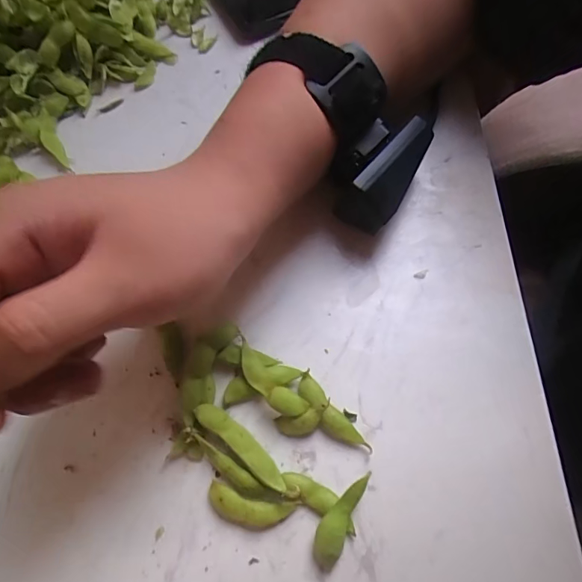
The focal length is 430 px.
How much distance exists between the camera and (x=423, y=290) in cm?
24.2

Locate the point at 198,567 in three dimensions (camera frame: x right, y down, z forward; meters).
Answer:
(-0.043, 0.127, 0.198)

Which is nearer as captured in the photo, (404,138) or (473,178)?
(404,138)

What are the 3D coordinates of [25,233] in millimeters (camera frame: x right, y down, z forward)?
(-85, -18, 134)

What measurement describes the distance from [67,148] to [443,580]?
1.099ft

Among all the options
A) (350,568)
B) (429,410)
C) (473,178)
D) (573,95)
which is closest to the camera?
(350,568)

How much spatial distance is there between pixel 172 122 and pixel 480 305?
9.19 inches

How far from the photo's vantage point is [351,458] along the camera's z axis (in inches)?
8.35

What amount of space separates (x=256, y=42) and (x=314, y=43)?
13.0 cm

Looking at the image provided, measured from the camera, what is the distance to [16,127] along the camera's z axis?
28.4 centimetres

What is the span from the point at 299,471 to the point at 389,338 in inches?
3.27

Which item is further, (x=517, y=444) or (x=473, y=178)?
(x=473, y=178)

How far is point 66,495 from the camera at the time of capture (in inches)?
8.35

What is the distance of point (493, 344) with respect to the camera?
22.9cm

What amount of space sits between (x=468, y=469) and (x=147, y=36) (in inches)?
13.94

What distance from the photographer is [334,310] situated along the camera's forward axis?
240 mm

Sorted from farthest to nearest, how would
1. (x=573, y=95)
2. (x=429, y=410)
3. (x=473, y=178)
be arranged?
(x=573, y=95) > (x=473, y=178) > (x=429, y=410)

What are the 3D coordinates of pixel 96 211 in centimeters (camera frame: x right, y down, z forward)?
(-6.4, -2.6, 13.9)

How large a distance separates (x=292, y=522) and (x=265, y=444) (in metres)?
0.037

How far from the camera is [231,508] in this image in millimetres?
201

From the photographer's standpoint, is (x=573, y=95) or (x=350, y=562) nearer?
(x=350, y=562)

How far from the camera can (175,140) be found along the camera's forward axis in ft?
0.968

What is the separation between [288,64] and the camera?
0.655ft
